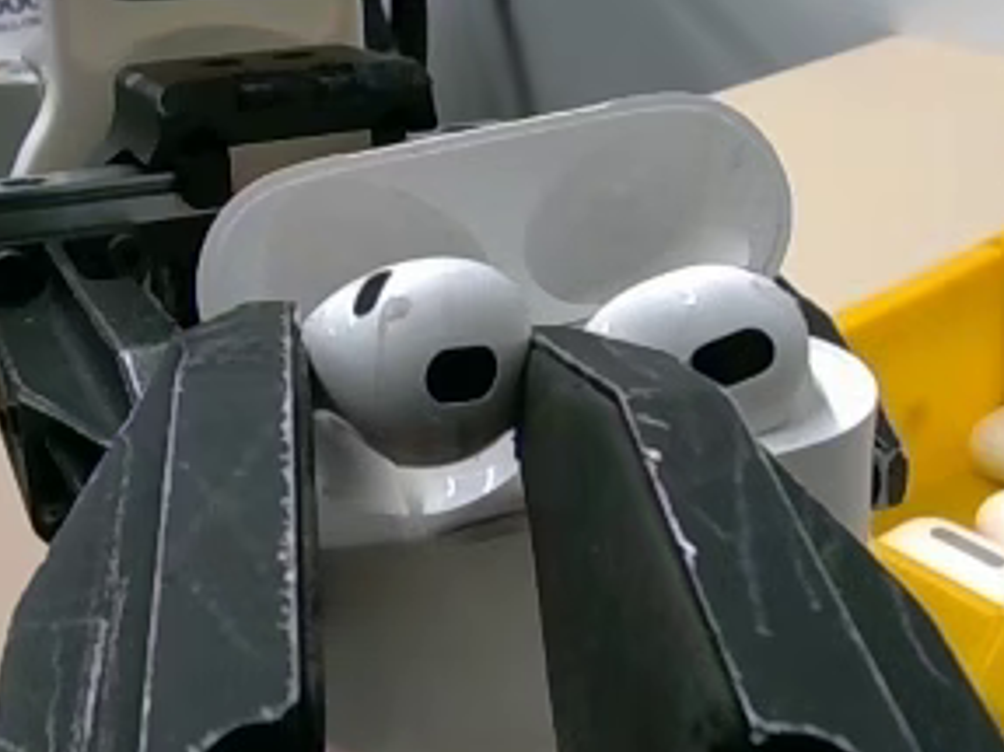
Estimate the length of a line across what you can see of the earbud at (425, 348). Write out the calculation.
Physical size ≈ 1.5 cm
Endpoints: (390, 267), (472, 456)
Apparent size = √((472 − 390)² + (456 − 267)²) = 206 px
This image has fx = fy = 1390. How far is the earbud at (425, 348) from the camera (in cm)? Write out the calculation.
Distance = focal length × physical size ÷ apparent size = 1390 × 1.5 ÷ 206 = 10.1 cm
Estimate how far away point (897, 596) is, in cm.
6.7
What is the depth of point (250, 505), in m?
0.07
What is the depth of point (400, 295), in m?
0.10
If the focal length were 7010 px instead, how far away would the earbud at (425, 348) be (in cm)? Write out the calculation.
Distance = focal length × physical size ÷ apparent size = 7010 × 1.5 ÷ 206 = 51.0 cm
